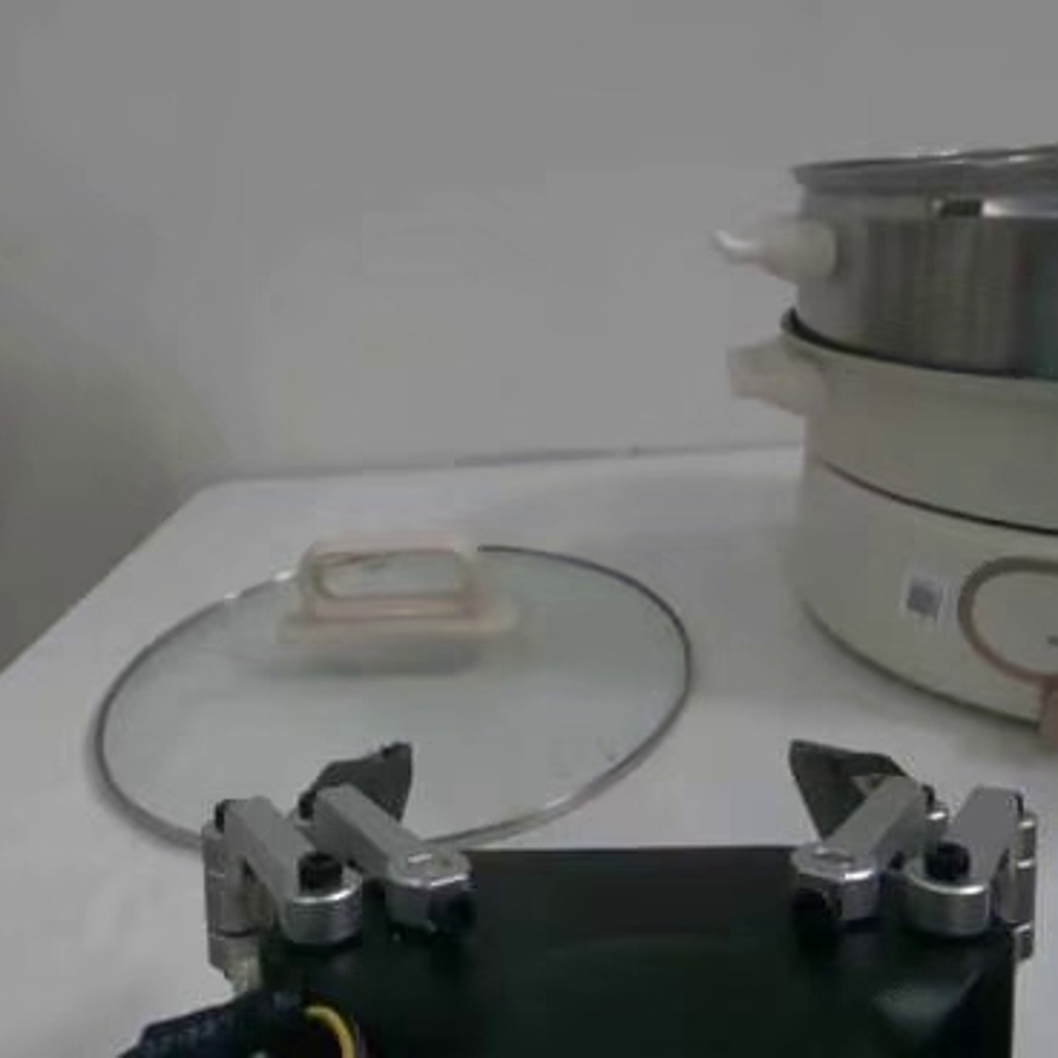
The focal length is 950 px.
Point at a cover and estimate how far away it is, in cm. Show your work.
Location: (392, 688)
Endpoints: (107, 695), (685, 695)
Size in pixels = 685 - 107 = 578 px
Actual size ≈ 28.1 cm
Depth = focal length × actual size / size in pixels = 950 × 28.1 / 578 = 46.2 cm
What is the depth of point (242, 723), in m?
0.431
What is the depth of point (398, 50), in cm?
67.8
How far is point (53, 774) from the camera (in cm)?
40.7
